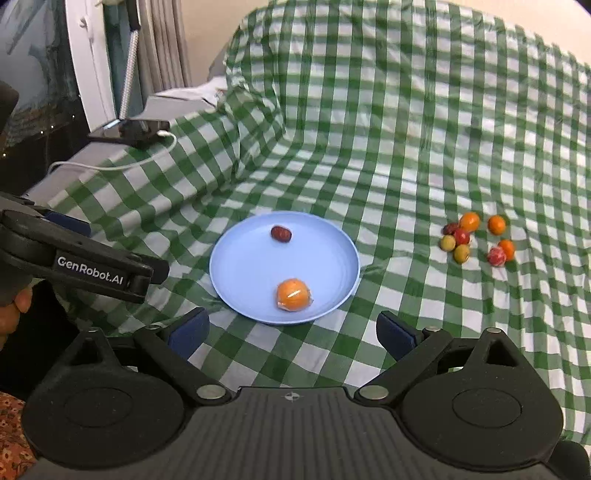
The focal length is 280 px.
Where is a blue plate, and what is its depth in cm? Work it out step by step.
Pixel: (249, 264)
Edges: (209, 268), (359, 268)
Size in the image = 359 − 209 = 150 px
True size ≈ 19.4 cm
Depth = focal length × true size / size in the image = 280 × 19.4 / 150 = 36.2 cm
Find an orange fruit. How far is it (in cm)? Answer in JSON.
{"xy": [471, 220], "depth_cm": 40.7}
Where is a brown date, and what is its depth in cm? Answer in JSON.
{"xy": [280, 232], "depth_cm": 40.6}
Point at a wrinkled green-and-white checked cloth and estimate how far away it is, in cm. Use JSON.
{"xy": [386, 120], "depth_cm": 55.5}
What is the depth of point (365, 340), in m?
0.296
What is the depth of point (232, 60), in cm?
60.4
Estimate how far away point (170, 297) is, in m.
0.324
